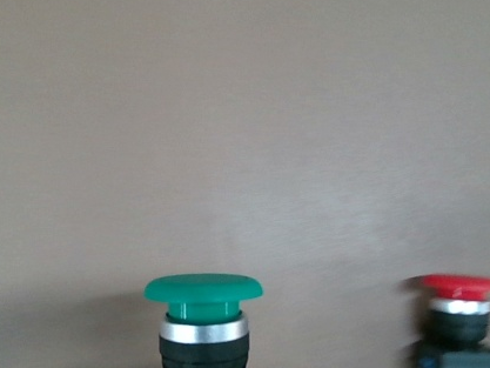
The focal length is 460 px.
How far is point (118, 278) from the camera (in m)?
0.244
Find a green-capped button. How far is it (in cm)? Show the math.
Pixel: (197, 298)
Endpoints: (149, 299), (248, 299)
Size in the image = 248 - 149 = 99 px
Physical size ~ 3.1 cm
Distance = focal length * physical size / size in the image = 460 * 3.1 / 99 = 14.4 cm
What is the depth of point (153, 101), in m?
0.253
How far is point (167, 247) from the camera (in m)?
0.247
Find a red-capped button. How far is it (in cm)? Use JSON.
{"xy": [469, 288], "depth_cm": 22.9}
